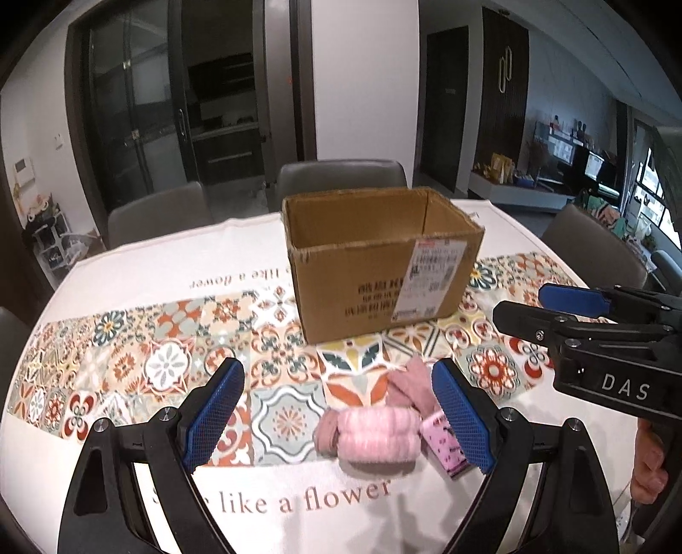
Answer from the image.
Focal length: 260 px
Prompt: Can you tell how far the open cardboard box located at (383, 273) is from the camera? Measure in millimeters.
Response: around 283 mm

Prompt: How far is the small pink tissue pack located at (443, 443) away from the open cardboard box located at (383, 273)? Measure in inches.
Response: around 7.5 in

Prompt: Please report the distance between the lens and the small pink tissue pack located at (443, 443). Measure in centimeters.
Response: around 20.8 cm

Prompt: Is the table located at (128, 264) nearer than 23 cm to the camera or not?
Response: no

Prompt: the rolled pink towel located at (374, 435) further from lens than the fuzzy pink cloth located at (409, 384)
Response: no

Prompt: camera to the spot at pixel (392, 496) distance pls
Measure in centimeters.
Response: around 19.8 cm

